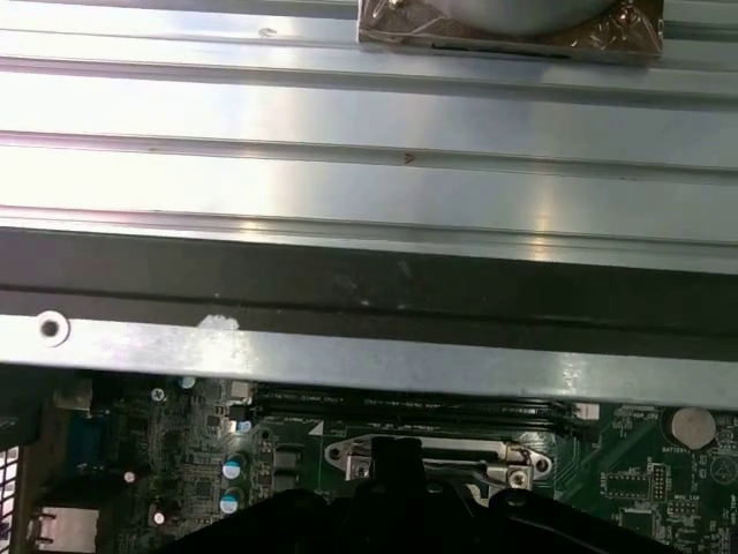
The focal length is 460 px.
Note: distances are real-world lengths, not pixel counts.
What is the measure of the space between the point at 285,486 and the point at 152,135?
0.614ft

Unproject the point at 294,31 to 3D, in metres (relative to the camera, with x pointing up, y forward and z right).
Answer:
(0.134, 0.244, -0.038)

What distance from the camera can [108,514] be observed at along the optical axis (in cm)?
18.4

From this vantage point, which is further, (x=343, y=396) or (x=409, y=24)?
(x=409, y=24)

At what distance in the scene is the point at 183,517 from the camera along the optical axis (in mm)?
204

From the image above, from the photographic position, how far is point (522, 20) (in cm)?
22.8

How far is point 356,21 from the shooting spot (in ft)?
0.80

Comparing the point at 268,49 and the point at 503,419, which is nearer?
the point at 503,419

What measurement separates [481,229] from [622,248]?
7.5cm

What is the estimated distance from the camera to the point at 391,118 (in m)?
0.24

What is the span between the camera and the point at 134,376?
0.21 m

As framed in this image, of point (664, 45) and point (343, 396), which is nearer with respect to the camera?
point (343, 396)

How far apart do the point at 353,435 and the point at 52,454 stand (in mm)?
124

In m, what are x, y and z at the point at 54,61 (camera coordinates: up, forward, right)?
(0.116, 0.239, -0.165)

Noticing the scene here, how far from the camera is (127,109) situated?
0.786ft

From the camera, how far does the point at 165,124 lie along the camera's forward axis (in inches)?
9.43

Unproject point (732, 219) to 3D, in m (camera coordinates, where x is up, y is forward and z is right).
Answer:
(0.033, 0.241, 0.195)

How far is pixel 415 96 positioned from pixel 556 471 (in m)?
0.20

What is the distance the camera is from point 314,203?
0.24 meters

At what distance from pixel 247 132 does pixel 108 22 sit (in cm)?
9.4

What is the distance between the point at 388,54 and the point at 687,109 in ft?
0.55
